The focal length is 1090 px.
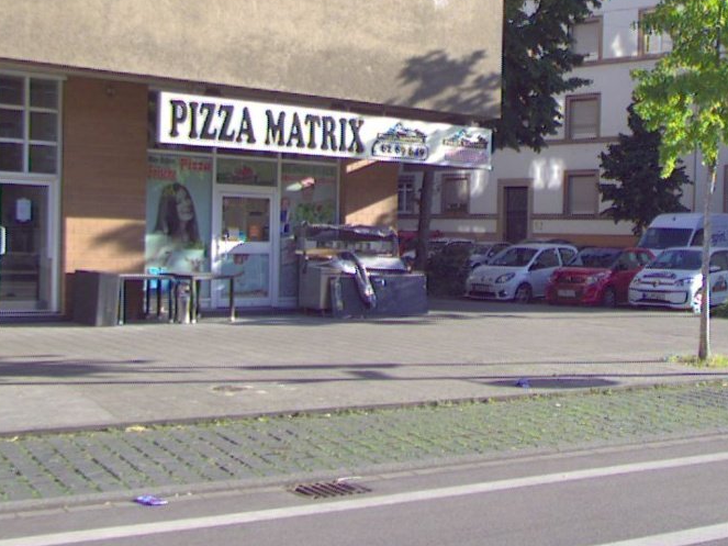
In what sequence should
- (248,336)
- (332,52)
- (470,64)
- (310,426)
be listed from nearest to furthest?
(310,426)
(248,336)
(332,52)
(470,64)

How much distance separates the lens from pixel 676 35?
14.7 m

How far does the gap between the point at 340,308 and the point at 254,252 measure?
1.87 m

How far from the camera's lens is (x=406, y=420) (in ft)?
32.9

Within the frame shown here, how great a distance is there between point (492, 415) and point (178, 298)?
8589 millimetres

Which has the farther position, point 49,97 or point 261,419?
point 49,97

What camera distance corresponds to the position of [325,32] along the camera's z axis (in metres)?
18.7

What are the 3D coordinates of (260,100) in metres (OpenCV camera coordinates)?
(-1.70, -2.75, 18.17)

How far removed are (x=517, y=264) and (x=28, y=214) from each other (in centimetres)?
1292

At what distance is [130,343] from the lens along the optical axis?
14301mm

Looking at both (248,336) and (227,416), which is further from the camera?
(248,336)

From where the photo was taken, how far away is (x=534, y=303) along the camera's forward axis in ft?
78.1

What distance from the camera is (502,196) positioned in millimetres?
48933

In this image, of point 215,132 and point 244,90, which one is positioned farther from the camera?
point 244,90

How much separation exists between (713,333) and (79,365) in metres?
10.2

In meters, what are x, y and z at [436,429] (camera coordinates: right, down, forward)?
(0.65, 1.33, 9.65)

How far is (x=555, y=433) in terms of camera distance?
31.5 ft

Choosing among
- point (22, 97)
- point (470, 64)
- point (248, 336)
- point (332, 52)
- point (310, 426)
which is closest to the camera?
point (310, 426)

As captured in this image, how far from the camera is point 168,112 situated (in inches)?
678

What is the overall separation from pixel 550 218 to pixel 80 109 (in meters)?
32.0

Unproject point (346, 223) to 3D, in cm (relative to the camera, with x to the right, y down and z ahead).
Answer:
(-32, -89, 2030)

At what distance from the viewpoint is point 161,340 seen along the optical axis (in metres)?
14.8

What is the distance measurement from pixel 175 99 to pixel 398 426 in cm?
911
